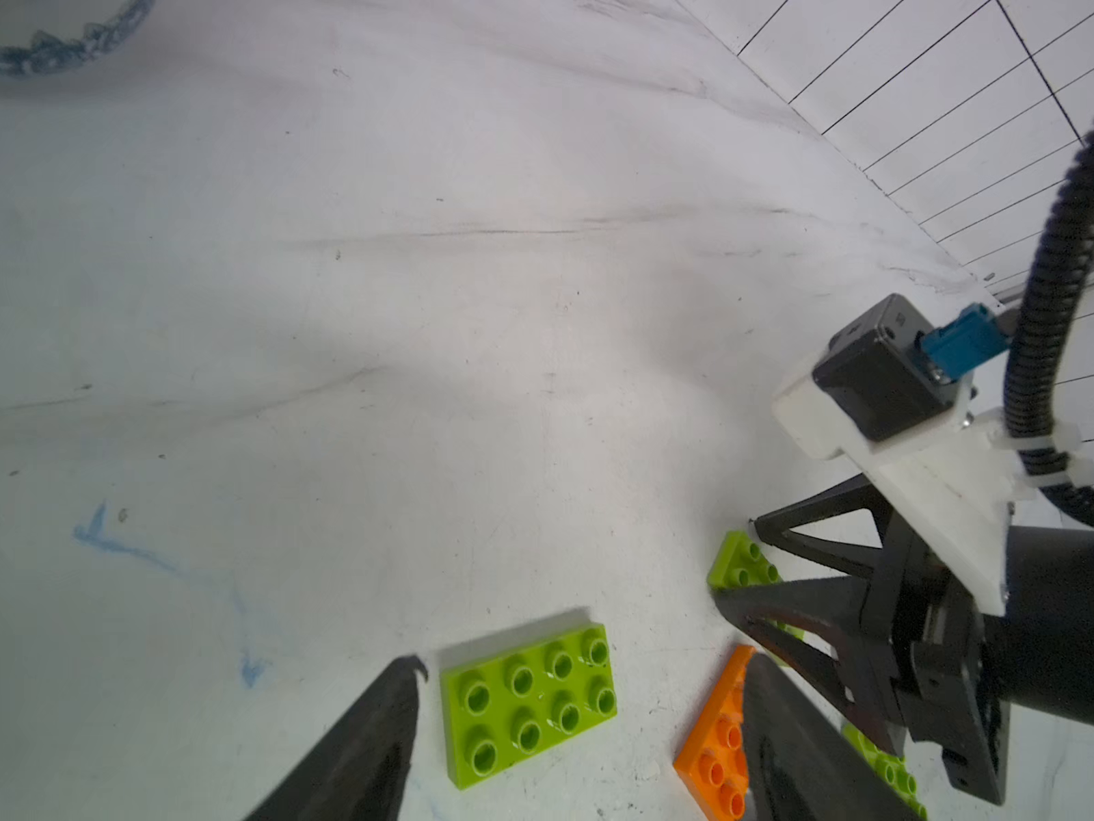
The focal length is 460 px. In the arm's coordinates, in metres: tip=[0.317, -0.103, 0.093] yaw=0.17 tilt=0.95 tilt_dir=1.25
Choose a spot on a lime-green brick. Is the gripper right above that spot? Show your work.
Lime-green brick: at (524, 699)
Spot straight below the gripper: (428, 634)
Offset right in the picture ≈ 0.032 m
Offset up in the picture ≈ -0.020 m
Picture right, in the arm's axes = (cos(yaw), sin(yaw)) = (cos(0.17), sin(0.17)) = (0.986, 0.169)
Picture up, in the arm's axes = (-sin(yaw), cos(yaw)) = (-0.169, 0.986)
Move = offset right · picture right + offset up · picture up = 0.032 · (0.986, 0.169) + (-0.020) · (-0.169, 0.986) = (0.035, -0.014) m
Target = tip + move = (0.317, -0.103) + (0.035, -0.014) = (0.352, -0.117) m
Length of the move = √(0.035² + (-0.014)²) = 0.038 m
Lined up (within 0.02 m)? 0.038 ≥ 0.02, so no
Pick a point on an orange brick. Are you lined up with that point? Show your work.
Orange brick: at (711, 762)
Spot straight below the gripper: (428, 634)
Offset right in the picture ≈ 0.120 m
Offset up in the picture ≈ -0.050 m
Picture right, in the arm's axes = (cos(yaw), sin(yaw)) = (cos(0.17), sin(0.17)) = (0.986, 0.169)
Picture up, in the arm's axes = (-sin(yaw), cos(yaw)) = (-0.169, 0.986)
Move = offset right · picture right + offset up · picture up = 0.120 · (0.986, 0.169) + (-0.050) · (-0.169, 0.986) = (0.127, -0.029) m
Target = tip + move = (0.317, -0.103) + (0.127, -0.029) = (0.444, -0.132) m
Length of the move = √(0.127² + (-0.029)²) = 0.130 m
Lined up (within 0.02 m)? 0.130 ≥ 0.02, so no
